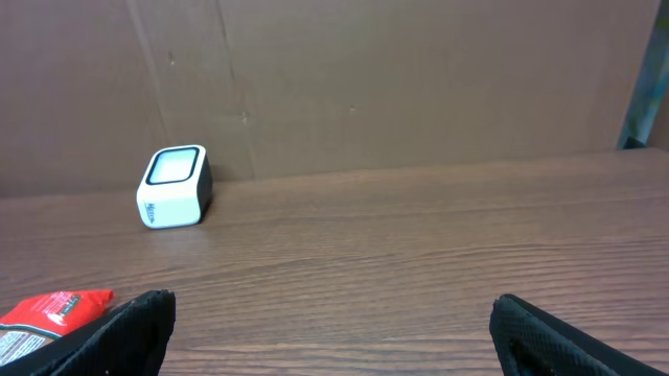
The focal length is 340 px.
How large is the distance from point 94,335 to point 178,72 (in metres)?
0.591

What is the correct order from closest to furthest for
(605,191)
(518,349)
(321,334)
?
1. (518,349)
2. (321,334)
3. (605,191)

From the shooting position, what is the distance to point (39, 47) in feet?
1.828

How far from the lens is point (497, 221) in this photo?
44.5 centimetres

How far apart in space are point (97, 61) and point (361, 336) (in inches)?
23.78

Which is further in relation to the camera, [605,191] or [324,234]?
[605,191]

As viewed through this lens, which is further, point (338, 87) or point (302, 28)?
point (338, 87)

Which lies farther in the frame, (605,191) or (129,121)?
(129,121)

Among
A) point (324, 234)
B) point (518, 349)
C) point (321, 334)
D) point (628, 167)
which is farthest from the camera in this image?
point (628, 167)

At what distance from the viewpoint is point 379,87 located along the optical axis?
57.8 centimetres

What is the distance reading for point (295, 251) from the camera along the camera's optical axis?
1.404ft

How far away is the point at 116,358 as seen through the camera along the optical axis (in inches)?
2.88

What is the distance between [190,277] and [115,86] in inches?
15.58

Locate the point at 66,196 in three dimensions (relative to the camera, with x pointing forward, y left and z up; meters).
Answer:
(0.662, 0.523, -0.020)

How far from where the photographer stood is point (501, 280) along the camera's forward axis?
34.9 cm

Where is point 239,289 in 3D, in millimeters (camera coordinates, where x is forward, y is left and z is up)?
(373, 101, -114)

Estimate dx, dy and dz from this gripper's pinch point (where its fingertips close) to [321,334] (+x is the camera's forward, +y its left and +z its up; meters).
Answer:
(0.213, 0.009, -0.100)

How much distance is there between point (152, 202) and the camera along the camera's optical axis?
488 millimetres

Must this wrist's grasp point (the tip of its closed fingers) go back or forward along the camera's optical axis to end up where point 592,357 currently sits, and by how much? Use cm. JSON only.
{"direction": "back", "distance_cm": 3.5}

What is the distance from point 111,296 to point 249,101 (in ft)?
1.198

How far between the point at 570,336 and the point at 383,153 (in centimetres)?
57.6

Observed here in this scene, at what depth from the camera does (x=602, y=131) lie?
0.607 m

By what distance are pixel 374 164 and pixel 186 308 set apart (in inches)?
16.09

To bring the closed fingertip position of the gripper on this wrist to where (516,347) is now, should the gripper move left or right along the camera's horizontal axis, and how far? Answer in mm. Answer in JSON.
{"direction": "right", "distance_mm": 45}

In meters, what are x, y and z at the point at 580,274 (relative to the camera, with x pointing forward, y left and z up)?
(0.346, -0.257, -0.090)

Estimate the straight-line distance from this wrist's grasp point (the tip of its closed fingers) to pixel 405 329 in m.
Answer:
0.239

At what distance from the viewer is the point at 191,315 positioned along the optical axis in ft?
1.127
